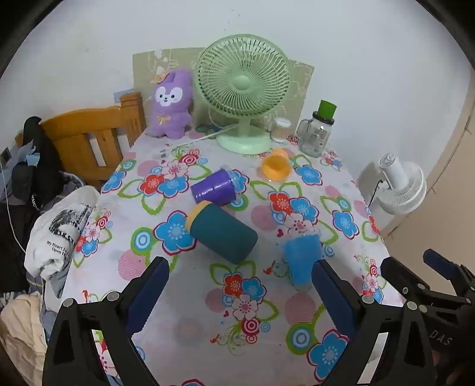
[request] The purple cup width (cm)?
[reply] Approximately 7.6 cm
[request] The purple plush rabbit or the green desk fan, which one's closer?
[reply] The green desk fan
[request] Estimate how far the purple plush rabbit near (174, 91) lies from the green desk fan near (243, 75) in the physical scene. [cm]
[reply] Approximately 25.1 cm
